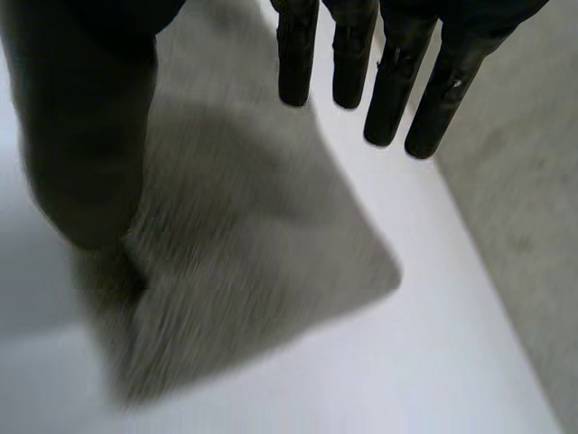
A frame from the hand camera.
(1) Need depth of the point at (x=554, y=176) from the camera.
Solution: 0.572m
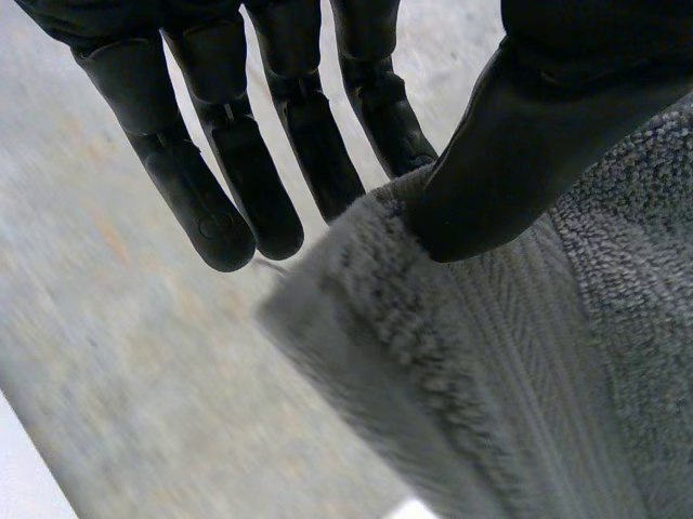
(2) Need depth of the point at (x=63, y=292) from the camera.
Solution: 0.606m
